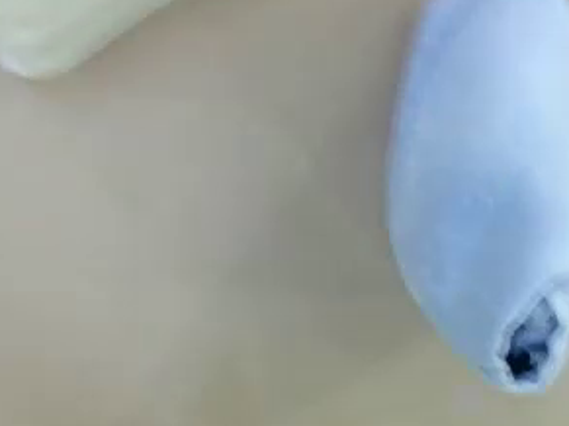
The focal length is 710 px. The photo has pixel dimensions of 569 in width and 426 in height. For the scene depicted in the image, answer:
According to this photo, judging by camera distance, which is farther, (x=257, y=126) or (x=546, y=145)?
(x=257, y=126)

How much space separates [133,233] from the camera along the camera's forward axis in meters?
0.376

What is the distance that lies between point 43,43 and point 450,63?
0.198 metres

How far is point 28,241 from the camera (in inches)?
14.74

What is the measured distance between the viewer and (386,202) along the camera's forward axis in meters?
0.379

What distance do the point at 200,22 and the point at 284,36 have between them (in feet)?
0.153

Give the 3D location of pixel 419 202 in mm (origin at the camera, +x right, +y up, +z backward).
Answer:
(58, 5, -305)

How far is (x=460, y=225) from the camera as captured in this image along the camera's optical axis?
25.3 cm

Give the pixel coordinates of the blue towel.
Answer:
(493, 155)

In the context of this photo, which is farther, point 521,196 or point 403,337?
point 403,337

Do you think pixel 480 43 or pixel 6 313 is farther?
pixel 6 313

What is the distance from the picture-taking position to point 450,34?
0.347 metres

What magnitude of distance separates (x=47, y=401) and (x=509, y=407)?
0.262 m

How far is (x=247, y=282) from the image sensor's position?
0.377 meters

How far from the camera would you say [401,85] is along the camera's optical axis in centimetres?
38.2

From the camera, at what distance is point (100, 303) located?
14.75 inches

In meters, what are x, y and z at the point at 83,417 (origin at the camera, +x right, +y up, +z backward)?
(-0.114, -0.108, -0.372)

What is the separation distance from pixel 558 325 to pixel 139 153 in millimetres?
250
